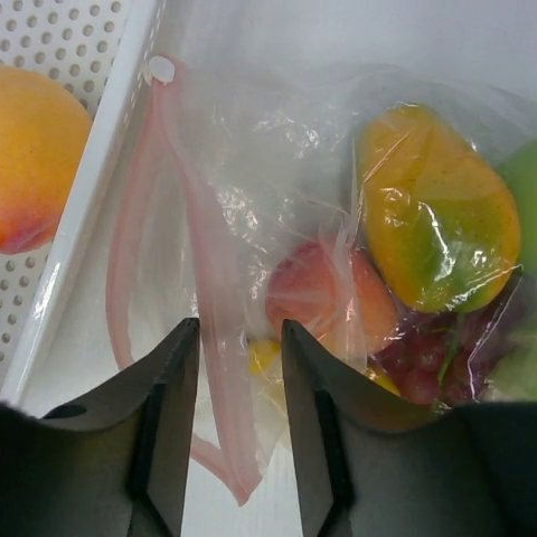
Q1. Someone who gets it right says the orange-yellow fruit at (1, 133) is on which side of the gripper in the camera view, right or left?
A) right
B) left
A1. B

Q2. In the camera's view, which way, right or left, should the orange-yellow fruit at (1, 133) be pushed to move it away from the gripper?
A) right
B) left
A2. B

